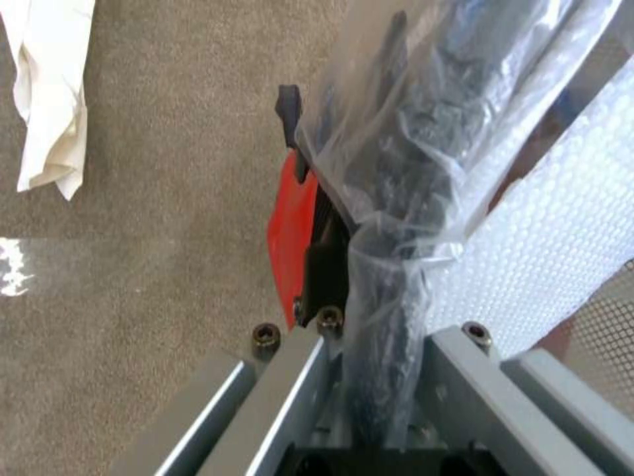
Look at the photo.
The distance between the lens and the point at <175, 338> is 37.1 cm.
The distance between the lens and the point at <21, 73> is 30.9 cm.
The distance between the lens and the point at <151, 81> is 37.3 cm.
